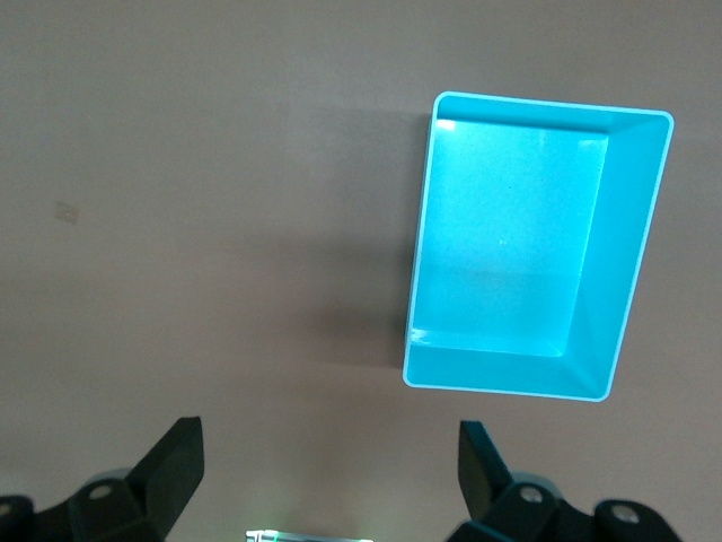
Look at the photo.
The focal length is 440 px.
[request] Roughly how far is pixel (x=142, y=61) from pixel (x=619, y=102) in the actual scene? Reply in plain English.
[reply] Approximately 57.2cm.
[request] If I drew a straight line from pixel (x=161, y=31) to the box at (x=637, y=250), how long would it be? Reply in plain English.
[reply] approx 59.2cm
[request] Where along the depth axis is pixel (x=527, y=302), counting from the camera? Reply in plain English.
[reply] It's roughly 57.9cm from the lens.
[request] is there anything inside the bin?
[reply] No, it's empty.
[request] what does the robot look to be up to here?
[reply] The gripper is open above a table with a container on it, but the exact task isn't clear.
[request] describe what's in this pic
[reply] A bright blue rectangular bin sits on a plain greyish-brown surface, with two black gripper fingers showing at the bottom edge.
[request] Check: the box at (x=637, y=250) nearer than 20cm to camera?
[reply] nope
